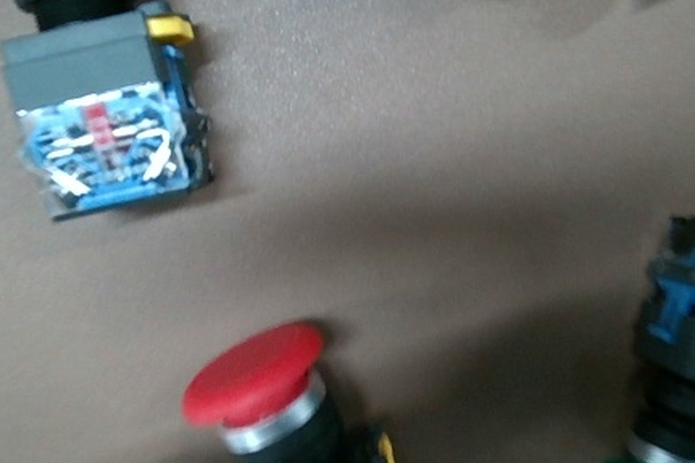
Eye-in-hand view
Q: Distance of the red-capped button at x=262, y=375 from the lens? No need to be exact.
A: 0.15 m
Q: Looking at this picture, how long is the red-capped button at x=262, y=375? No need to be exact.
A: 0.04 m
